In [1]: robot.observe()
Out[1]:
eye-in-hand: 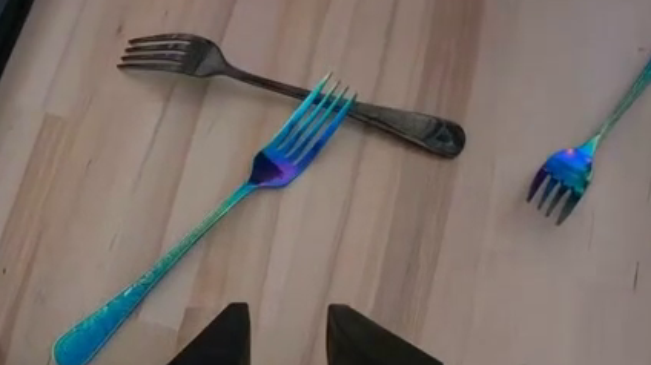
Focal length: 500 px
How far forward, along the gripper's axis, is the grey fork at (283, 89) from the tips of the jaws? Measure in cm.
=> 19.5 cm.
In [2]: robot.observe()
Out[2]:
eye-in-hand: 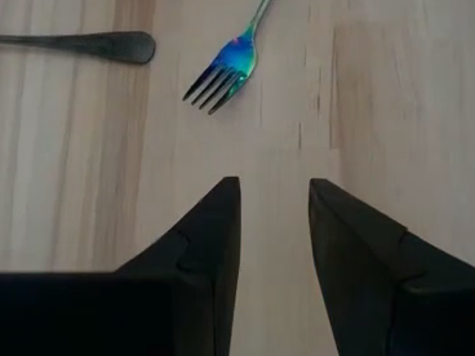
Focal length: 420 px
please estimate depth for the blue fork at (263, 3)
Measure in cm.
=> 25.1 cm.
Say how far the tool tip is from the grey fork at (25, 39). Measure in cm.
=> 23.9 cm.
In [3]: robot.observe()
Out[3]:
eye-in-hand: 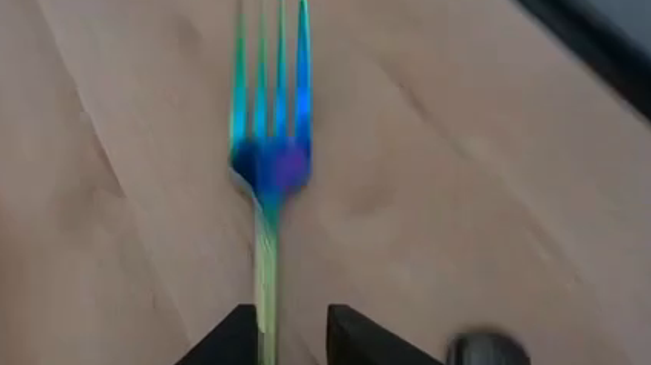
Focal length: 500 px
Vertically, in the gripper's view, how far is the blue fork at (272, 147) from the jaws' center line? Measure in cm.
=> 3.3 cm up.
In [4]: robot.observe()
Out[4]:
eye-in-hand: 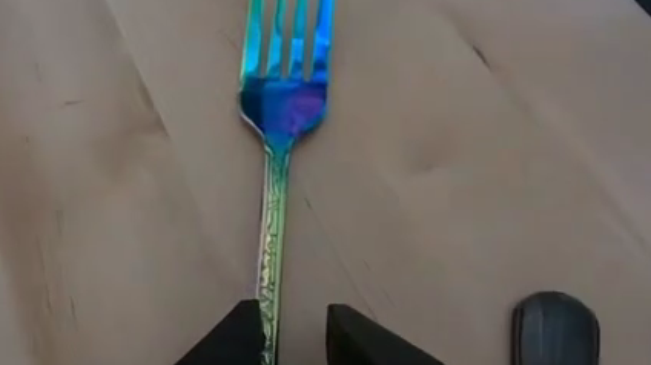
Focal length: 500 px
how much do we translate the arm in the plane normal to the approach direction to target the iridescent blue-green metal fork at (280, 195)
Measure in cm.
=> 0.5 cm to the left, 2.8 cm up.
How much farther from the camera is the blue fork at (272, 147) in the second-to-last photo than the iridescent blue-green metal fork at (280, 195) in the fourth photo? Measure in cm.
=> 2.8 cm.
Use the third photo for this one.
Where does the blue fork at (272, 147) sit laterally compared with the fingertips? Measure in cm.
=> 0.5 cm to the left.
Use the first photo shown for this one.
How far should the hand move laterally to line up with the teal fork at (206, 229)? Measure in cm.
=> 3.7 cm to the left.
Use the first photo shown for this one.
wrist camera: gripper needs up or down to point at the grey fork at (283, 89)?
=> Up.
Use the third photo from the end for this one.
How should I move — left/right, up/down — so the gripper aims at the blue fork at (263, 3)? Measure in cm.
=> 0.0 cm to the left, 4.1 cm up.
